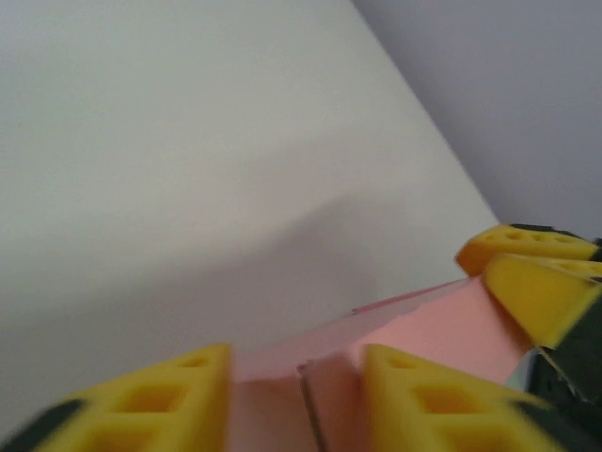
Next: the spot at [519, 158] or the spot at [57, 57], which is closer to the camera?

the spot at [57, 57]

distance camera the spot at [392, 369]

~0.076 metres

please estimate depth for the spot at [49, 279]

~0.152 metres

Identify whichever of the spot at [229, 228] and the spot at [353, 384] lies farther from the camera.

the spot at [229, 228]

